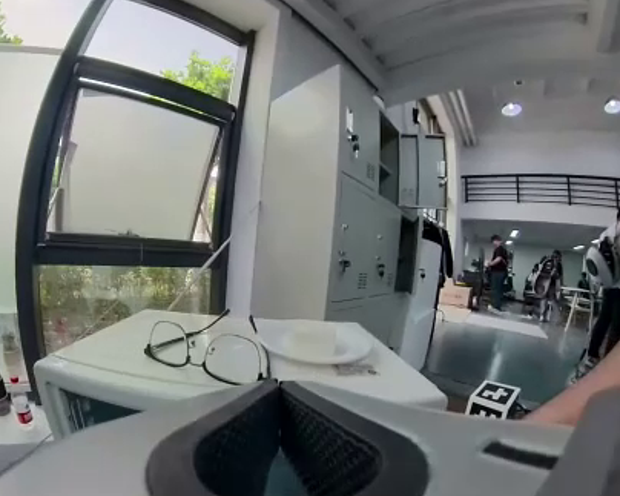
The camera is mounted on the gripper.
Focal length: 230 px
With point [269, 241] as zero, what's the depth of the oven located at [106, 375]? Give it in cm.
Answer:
-81.8
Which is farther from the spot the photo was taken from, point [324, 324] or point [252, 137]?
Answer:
point [252, 137]
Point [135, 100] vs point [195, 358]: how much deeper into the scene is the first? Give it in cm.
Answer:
64.4
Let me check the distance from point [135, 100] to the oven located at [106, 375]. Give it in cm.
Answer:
129.2
